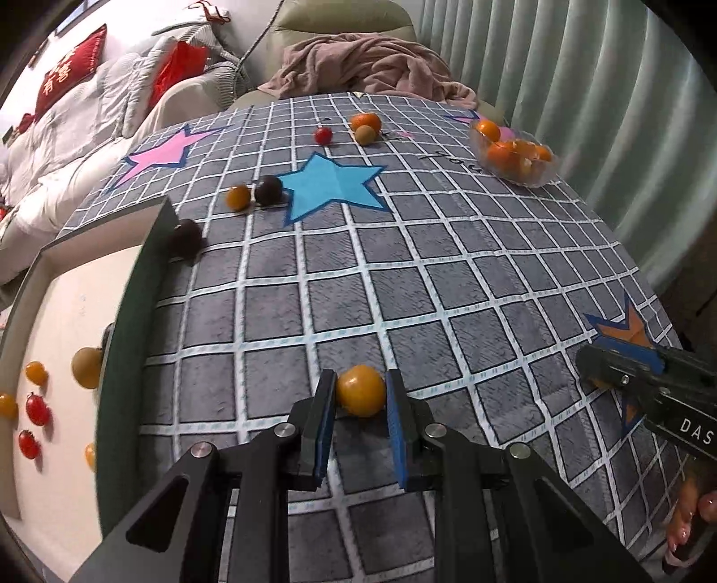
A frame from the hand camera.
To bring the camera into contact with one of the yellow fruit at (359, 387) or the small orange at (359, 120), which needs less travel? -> the yellow fruit
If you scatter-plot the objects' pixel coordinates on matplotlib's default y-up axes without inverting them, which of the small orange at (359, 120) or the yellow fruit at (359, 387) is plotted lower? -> the small orange
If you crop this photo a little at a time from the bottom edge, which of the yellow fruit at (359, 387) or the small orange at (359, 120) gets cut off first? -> the yellow fruit
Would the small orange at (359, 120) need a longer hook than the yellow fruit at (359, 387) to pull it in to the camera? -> yes
